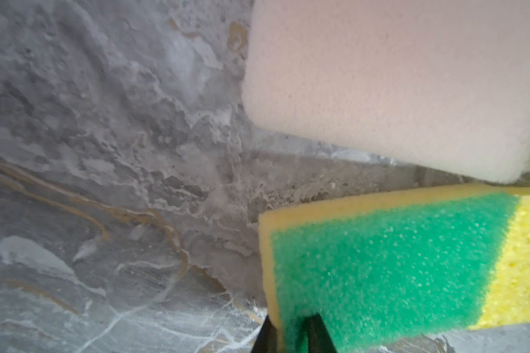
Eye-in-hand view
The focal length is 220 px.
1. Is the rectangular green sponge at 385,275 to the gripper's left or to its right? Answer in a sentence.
The rectangular green sponge at 385,275 lies to the gripper's right.
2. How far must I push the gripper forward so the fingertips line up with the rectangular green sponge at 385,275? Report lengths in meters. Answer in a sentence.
In the gripper's forward direction, the gap from the tips to the rectangular green sponge at 385,275 measures 0.010 m.
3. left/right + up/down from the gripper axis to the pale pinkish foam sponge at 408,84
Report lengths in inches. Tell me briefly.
Go 1.5 in right and 3.4 in up.
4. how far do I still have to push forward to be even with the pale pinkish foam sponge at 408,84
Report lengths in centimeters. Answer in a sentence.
The remaining forward travel before the fingers are even with the pale pinkish foam sponge at 408,84 is 2.0 cm.
